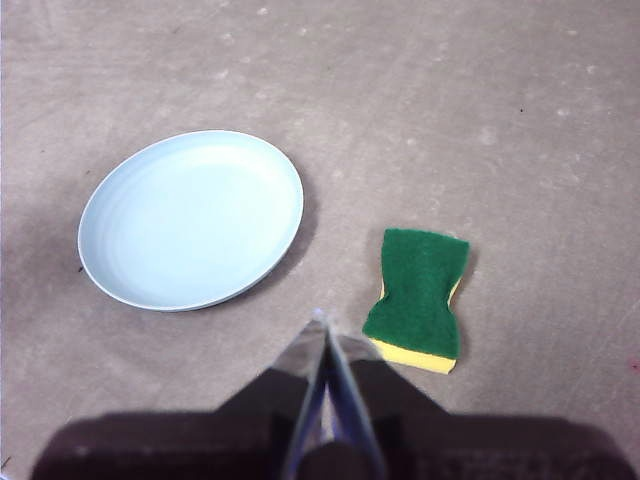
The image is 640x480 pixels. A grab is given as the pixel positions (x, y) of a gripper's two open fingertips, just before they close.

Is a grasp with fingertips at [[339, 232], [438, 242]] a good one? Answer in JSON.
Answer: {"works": false, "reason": "slips"}

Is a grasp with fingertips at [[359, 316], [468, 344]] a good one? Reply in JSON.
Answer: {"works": true}

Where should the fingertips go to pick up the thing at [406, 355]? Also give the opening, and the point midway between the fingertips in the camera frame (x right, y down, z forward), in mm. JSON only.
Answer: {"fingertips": [[365, 293], [465, 312]], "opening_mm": 77, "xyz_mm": [67, 50, 352]}

